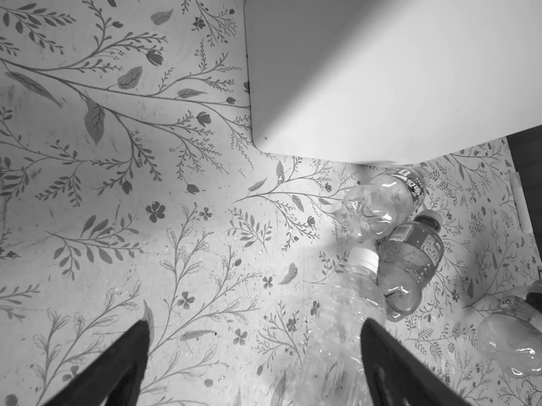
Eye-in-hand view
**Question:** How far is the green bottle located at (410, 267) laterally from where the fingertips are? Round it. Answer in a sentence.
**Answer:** Laterally, the green bottle located at (410, 267) lies away from the gripper tips by 17 centimetres to the right.

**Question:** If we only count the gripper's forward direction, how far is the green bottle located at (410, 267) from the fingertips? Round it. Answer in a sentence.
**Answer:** Along the gripper's pointing direction, the green bottle located at (410, 267) lies ahead of the fingertips by 13 centimetres.

